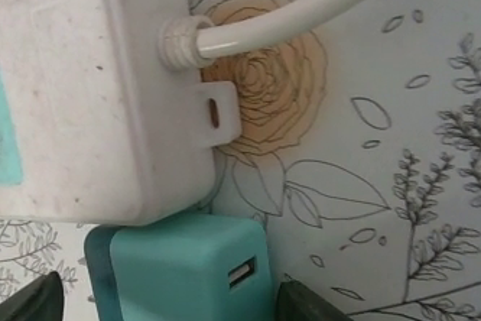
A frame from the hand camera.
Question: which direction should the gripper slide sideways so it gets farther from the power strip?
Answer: right

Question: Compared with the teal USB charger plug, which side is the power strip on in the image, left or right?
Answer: left

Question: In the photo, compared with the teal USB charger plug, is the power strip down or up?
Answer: up

